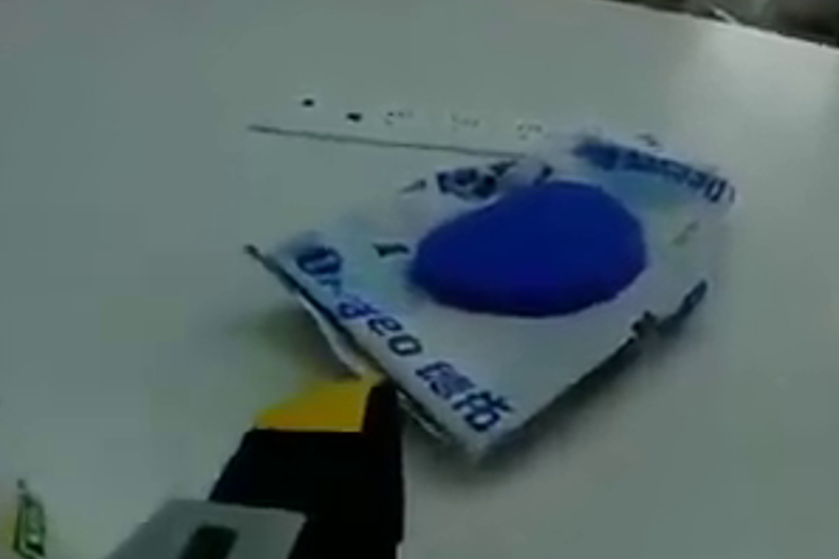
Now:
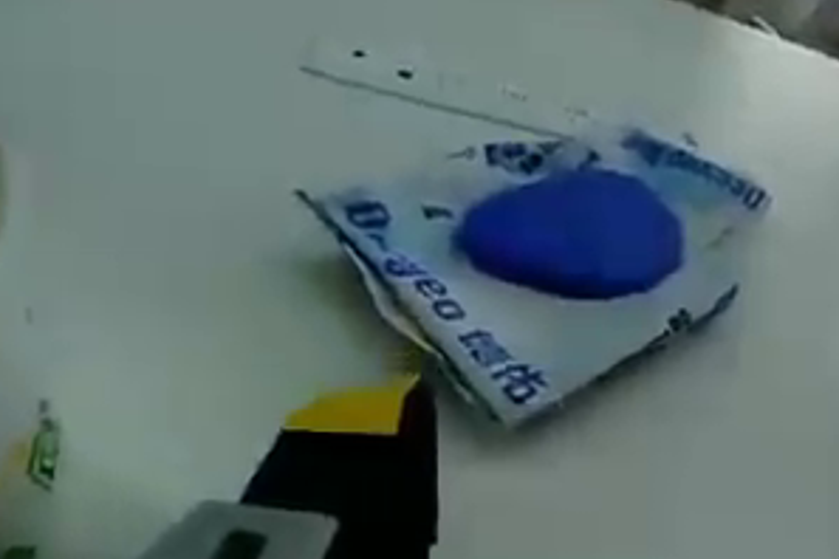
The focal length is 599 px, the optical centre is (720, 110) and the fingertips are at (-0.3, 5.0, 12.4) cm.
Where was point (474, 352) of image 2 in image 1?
[433, 385]
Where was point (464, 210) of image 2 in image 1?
[418, 243]
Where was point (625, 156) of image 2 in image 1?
[578, 165]
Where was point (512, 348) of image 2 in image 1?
[473, 376]
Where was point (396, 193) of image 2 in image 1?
[348, 235]
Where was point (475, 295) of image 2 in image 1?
[433, 326]
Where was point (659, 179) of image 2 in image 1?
[617, 183]
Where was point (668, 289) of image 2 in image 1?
[633, 294]
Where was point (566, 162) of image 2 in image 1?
[520, 180]
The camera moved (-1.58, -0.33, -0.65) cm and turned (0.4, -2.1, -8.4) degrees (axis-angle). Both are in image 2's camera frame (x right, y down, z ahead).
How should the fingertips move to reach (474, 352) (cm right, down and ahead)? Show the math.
Same point in image 1: (433, 385)
Lens distortion: too large to triangulate
Depth by eye ~ 15.6 cm
Right of the camera ~ -7.3 cm
Down from the camera ~ 7.2 cm
Offset = (right, down, depth) - fingertips = (-7.3, 7.2, 15.6) - (-0.3, 5.0, 12.4) = (-7.0, 2.2, 3.2) cm
Between the fingers? no
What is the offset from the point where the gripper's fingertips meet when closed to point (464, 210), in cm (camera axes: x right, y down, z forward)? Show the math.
Same point in image 1: (418, 243)
Lens distortion: too large to triangulate
Depth by eye ~ 22.3 cm
Right of the camera ~ -10.3 cm
Down from the camera ~ 4.0 cm
Offset = (right, down, depth) - fingertips = (-10.3, 4.0, 22.3) - (-0.3, 5.0, 12.4) = (-10.0, -1.0, 9.9) cm
Between the fingers? no
